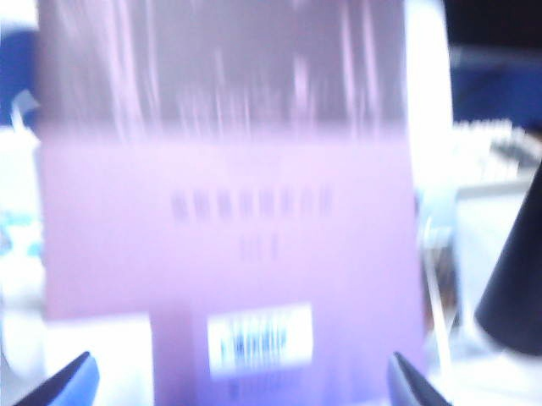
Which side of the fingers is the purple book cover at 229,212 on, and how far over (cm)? 1.0 to the left
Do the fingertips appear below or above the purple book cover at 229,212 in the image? below
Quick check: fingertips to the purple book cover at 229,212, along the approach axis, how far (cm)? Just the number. 6.3
